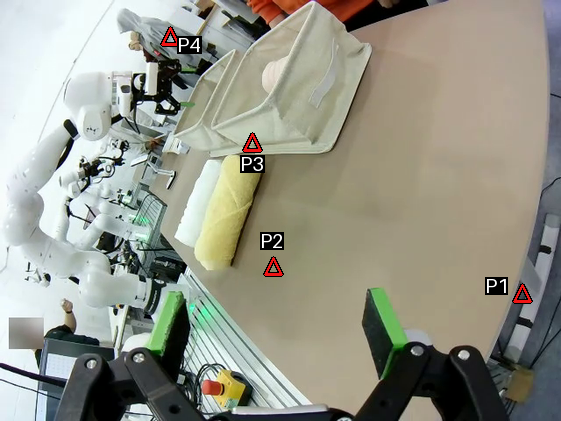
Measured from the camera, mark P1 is 79.1 cm away.
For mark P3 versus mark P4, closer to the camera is mark P3.
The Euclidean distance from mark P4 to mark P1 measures 271.6 cm.
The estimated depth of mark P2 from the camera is 50.2 cm.
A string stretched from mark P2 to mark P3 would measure 23.4 cm.
